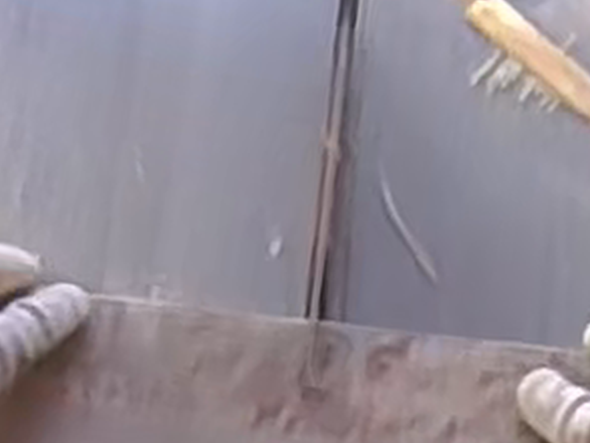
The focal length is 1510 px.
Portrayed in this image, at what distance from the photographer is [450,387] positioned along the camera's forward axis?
0.55 metres

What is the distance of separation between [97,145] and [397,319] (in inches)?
5.32

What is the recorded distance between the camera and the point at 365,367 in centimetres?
54.8

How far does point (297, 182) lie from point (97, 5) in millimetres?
112

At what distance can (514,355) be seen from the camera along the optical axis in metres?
0.56

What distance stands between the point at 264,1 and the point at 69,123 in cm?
9.6

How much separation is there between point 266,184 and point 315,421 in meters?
0.10

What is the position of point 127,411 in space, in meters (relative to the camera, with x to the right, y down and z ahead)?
(-0.059, 0.068, 0.536)

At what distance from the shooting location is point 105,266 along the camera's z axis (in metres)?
0.57

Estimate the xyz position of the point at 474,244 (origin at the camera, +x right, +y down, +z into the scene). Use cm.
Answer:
(6.8, 0.9, 58.1)

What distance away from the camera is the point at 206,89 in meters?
0.60

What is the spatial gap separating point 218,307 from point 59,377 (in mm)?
65

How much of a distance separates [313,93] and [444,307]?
10.1cm

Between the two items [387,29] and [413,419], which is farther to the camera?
[387,29]

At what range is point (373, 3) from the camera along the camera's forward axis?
619mm

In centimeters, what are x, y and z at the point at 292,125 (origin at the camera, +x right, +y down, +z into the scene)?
(-0.1, -3.8, 59.6)

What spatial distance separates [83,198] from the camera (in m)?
0.58

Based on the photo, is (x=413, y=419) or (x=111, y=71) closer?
(x=413, y=419)

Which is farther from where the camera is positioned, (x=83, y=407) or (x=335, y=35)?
(x=335, y=35)

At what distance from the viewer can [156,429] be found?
0.54m

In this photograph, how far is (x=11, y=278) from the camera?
1.752 ft
